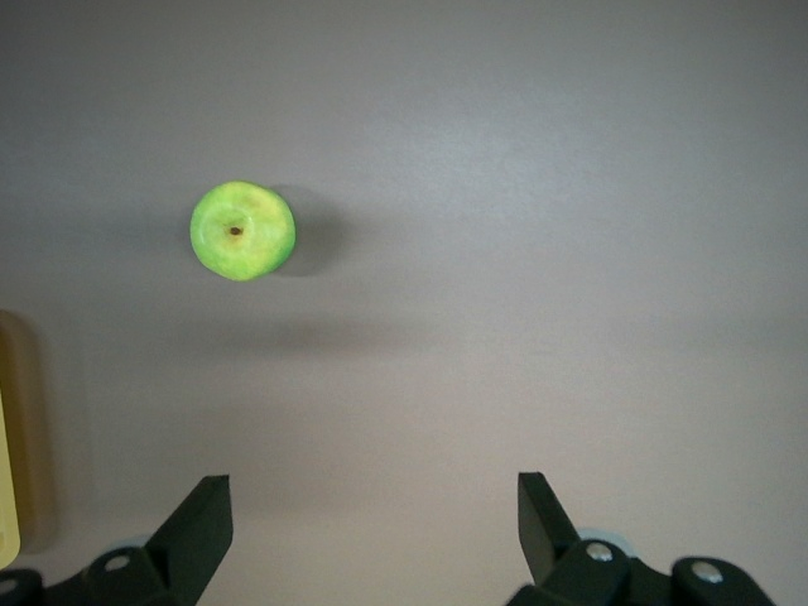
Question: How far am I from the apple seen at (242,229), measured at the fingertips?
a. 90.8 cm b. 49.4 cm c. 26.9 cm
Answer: c

